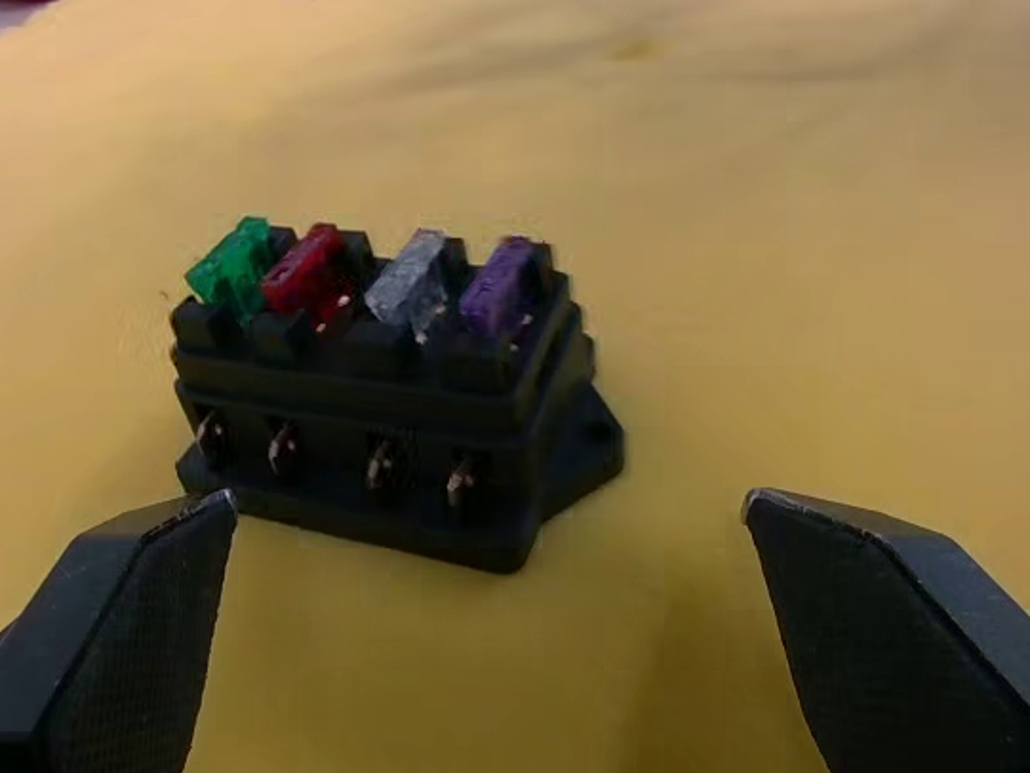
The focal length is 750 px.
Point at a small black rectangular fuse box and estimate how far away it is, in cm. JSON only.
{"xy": [406, 404], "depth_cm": 11.6}
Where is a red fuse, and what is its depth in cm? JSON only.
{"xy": [309, 280], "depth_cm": 12.5}
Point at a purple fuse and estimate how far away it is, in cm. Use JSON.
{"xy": [494, 303], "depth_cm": 10.9}
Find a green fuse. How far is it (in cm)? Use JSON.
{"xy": [227, 275], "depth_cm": 12.8}
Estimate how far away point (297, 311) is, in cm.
12.2
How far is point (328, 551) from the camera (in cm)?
12.8
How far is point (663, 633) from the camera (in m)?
0.10
